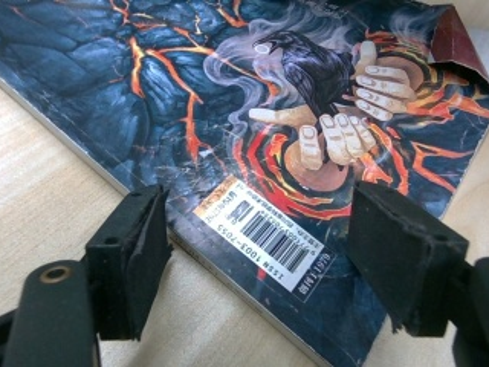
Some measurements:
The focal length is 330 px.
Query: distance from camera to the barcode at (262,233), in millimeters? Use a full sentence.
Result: Measured from the camera, the barcode at (262,233) is 97 millimeters away.
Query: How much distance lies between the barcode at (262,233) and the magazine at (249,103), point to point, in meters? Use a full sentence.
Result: A straight line from the barcode at (262,233) to the magazine at (249,103) would be 0.056 meters long.
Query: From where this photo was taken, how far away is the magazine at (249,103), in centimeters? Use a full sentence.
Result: The magazine at (249,103) is at a depth of 13.0 centimeters.
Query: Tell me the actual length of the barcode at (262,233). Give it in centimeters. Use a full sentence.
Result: The longest side of the barcode at (262,233) is approximately 1.8 centimeters.
